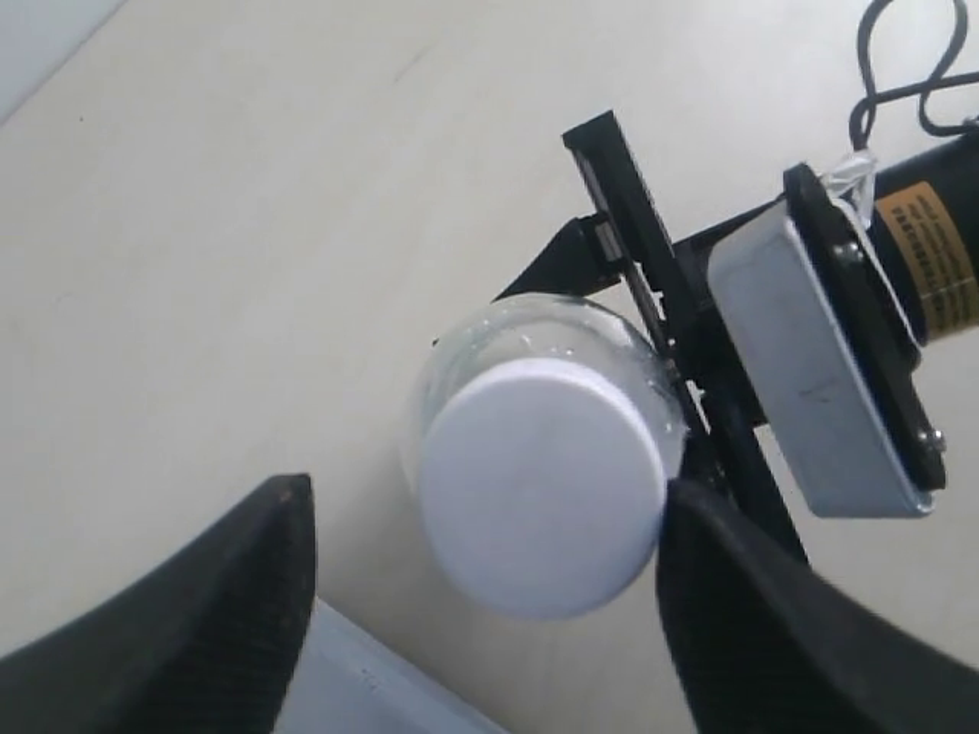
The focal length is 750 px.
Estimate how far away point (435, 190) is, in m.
0.369
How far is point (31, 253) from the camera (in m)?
0.352
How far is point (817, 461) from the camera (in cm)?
17.4
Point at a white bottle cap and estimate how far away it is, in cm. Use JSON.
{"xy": [542, 477], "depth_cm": 11.6}
